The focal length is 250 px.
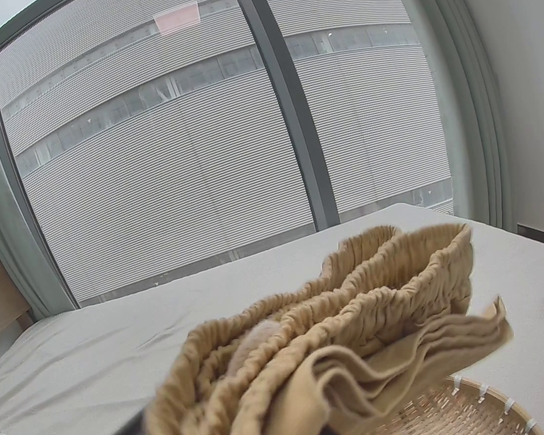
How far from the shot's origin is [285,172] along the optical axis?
3.908 ft

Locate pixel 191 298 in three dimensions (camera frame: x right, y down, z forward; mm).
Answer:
(-262, 265, 779)

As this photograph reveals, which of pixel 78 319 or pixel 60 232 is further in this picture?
pixel 60 232

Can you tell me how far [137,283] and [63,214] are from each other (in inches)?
20.83

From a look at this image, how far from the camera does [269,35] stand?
0.971 meters

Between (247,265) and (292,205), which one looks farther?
(292,205)

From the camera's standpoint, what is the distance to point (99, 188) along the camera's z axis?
1.034 m

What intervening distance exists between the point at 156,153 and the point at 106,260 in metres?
0.580

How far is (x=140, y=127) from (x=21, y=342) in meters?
1.138

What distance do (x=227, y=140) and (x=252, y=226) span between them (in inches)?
16.06

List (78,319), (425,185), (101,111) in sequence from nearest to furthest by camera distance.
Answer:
(78,319) < (101,111) < (425,185)

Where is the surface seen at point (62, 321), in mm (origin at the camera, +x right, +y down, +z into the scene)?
(-937, 446, 838)

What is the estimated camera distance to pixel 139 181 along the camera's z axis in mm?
1069

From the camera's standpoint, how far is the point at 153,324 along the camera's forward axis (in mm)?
664

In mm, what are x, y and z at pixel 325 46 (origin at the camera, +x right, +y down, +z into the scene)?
(252, -741, 1029)

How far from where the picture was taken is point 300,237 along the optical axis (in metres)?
1.227

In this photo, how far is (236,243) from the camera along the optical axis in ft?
3.852

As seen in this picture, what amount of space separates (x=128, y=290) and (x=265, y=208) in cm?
79.4

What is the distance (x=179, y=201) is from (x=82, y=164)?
51.7 cm

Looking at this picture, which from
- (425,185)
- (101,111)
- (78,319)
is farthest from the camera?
(425,185)

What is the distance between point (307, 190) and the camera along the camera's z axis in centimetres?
119.1

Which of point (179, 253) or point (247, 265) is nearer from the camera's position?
point (247, 265)

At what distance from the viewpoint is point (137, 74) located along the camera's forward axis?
99.8 centimetres
